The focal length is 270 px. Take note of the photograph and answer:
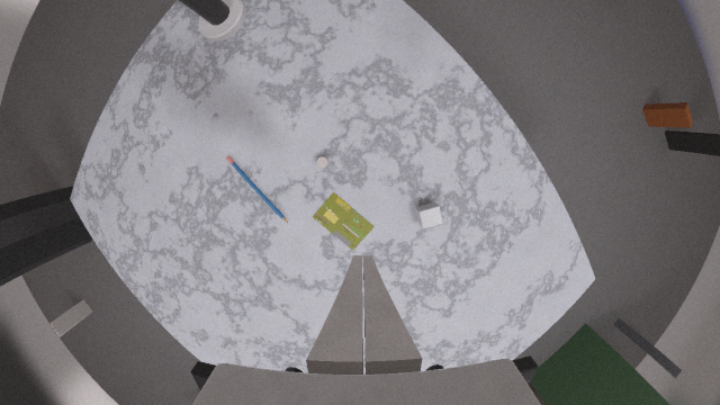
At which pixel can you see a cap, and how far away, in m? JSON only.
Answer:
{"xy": [323, 162], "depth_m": 0.388}

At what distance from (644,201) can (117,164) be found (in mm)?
2883

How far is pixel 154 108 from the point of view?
379 millimetres

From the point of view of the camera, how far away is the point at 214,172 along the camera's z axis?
405mm

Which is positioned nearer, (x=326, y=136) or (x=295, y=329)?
(x=326, y=136)

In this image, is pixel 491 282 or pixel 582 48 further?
pixel 582 48

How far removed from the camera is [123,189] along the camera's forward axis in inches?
16.12

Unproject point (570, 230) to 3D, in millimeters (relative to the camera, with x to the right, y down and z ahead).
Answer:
(436, 57, 428)

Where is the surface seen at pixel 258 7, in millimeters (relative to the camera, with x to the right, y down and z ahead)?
(-174, -334, 347)

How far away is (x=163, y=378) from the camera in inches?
61.24

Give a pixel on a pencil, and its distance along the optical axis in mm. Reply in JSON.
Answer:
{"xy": [255, 188], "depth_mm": 404}

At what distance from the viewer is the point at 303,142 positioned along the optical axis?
0.397 m

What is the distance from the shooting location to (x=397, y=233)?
0.426 metres

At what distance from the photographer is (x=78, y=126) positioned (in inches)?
43.96

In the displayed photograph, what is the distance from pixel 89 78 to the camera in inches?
41.28

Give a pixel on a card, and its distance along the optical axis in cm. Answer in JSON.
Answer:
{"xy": [343, 221], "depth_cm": 42.1}

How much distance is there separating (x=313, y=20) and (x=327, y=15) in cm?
2.5

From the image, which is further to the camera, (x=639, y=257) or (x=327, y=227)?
(x=639, y=257)

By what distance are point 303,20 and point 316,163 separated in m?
0.241

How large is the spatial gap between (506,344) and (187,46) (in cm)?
90.0

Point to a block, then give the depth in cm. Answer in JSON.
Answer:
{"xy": [429, 215], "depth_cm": 39.1}
